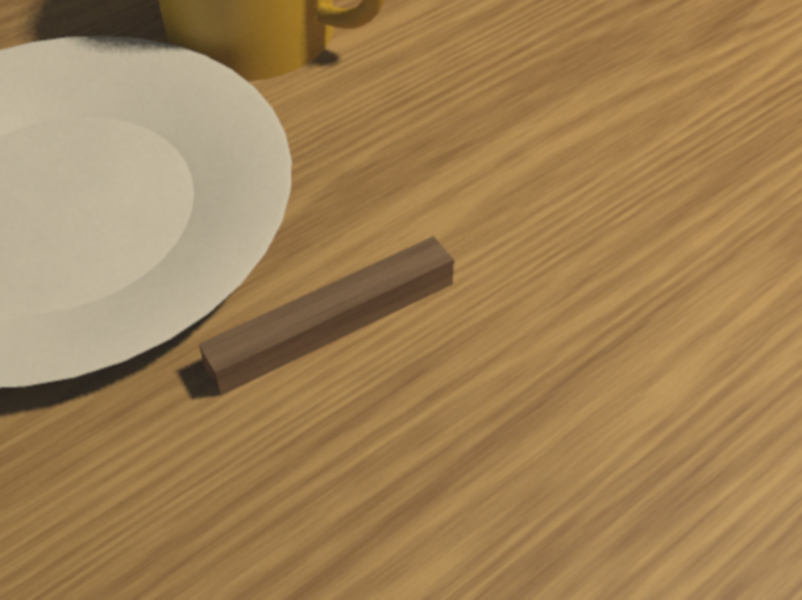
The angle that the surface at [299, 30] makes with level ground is 90°.
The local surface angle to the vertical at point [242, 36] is 0°.
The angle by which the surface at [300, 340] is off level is 89°.
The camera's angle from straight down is 38°.
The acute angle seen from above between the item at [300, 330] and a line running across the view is 31°.
